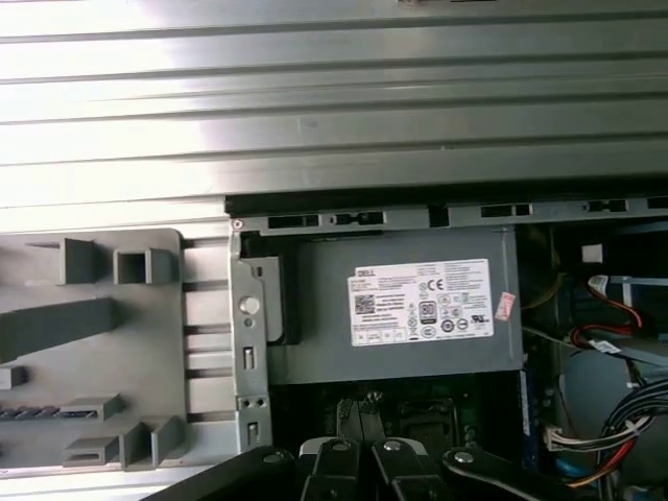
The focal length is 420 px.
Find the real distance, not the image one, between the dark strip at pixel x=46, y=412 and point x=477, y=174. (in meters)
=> It's about 0.438 m.
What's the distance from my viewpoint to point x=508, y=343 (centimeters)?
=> That's 22.6 cm.
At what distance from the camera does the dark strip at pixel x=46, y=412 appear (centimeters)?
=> The dark strip at pixel x=46, y=412 sits about 35.3 cm away.
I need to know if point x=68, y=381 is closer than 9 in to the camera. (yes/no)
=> no
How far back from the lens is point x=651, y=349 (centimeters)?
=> Close to 27.7 cm.
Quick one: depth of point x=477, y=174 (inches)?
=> Its depth is about 15.2 in.
